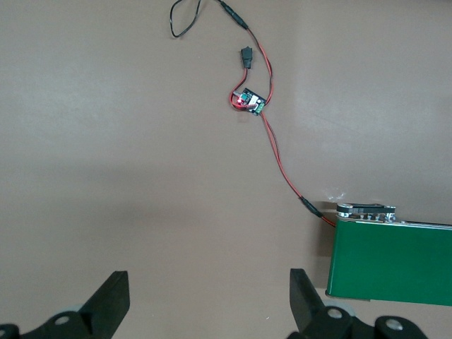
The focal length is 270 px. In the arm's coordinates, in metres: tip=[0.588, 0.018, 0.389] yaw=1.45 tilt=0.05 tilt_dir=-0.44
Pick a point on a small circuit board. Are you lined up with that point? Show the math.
Small circuit board: at (251, 101)
Spot straight below the gripper: (226, 177)
Error right in the image ≈ 0.052 m
Error up in the image ≈ 0.149 m
Image right, in the arm's axes = (cos(yaw), sin(yaw)) = (cos(1.45), sin(1.45)) = (0.121, 0.993)
Image up, in the arm's axes = (-sin(yaw), cos(yaw)) = (-0.993, 0.121)
Move = error right × image right + error up × image up = 0.052 × (0.121, 0.993) + 0.149 × (-0.993, 0.121) = (-0.142, 0.070) m
Target = tip + move = (0.588, 0.018) + (-0.142, 0.070) = (0.446, 0.088) m
Length of the move = √((-0.142)² + 0.070²) = 0.158 m
Lined up (within 0.02 m)? 0.158 ≥ 0.02, so no
